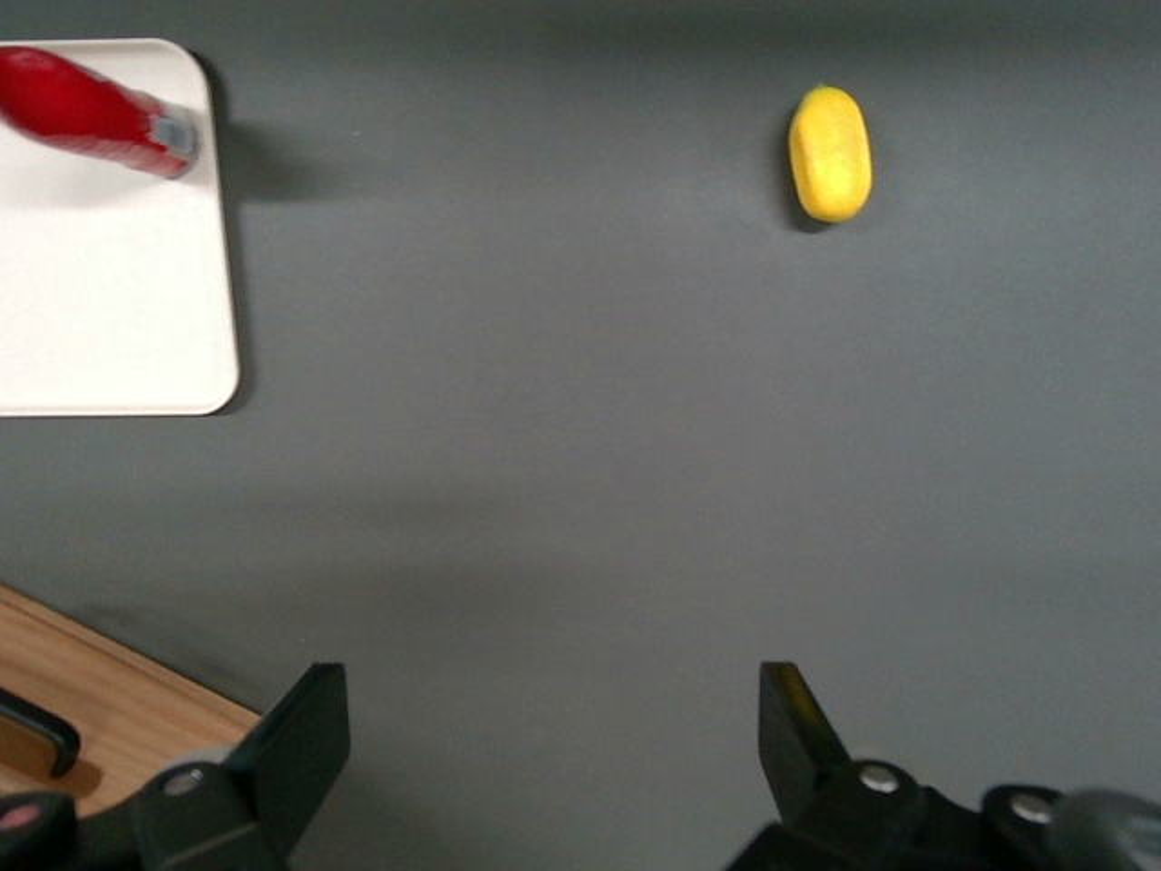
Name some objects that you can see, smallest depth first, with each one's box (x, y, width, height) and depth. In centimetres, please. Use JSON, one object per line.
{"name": "red bottle", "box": [0, 47, 198, 131], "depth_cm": 38.0}
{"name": "yellow lemon", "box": [789, 85, 84, 138], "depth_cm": 45.4}
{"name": "white tray", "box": [0, 40, 238, 376], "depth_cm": 52.5}

